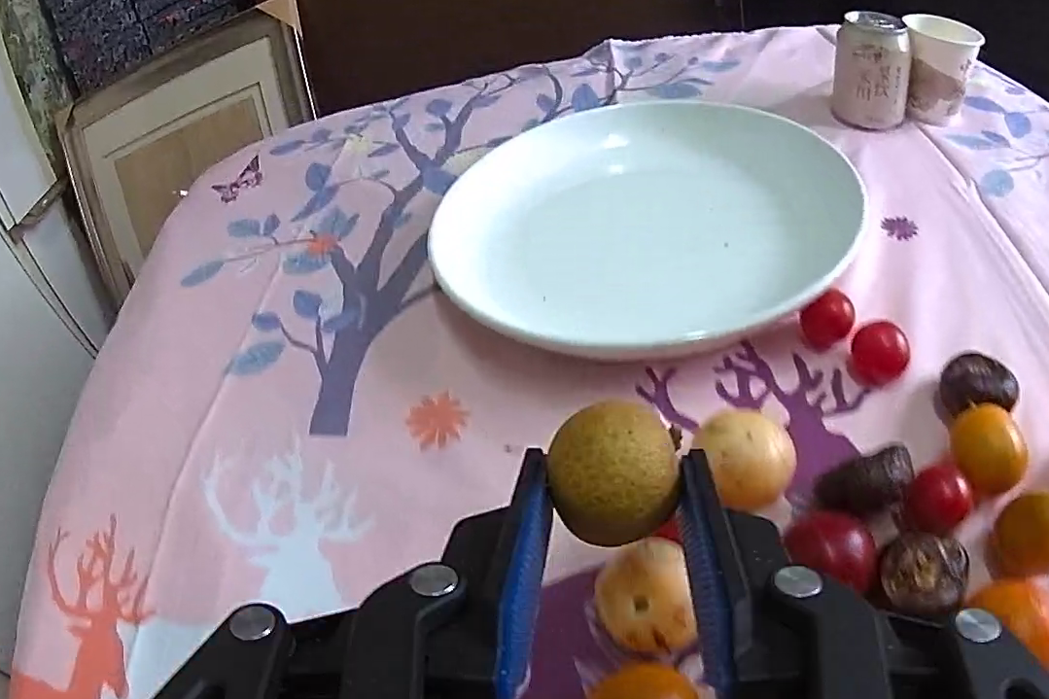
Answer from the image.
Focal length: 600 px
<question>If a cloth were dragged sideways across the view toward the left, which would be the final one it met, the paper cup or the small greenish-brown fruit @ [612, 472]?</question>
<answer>the small greenish-brown fruit</answer>
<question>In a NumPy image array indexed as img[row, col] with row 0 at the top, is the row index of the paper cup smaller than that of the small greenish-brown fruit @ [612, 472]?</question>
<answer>yes</answer>
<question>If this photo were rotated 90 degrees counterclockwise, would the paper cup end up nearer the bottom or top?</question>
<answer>top</answer>
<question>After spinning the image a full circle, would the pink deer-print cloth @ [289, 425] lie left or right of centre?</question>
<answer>left</answer>
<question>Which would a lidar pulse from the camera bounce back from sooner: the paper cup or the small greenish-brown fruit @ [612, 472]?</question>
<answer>the small greenish-brown fruit</answer>
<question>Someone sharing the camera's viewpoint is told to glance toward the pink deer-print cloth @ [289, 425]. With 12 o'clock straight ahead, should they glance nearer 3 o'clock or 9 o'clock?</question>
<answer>9 o'clock</answer>
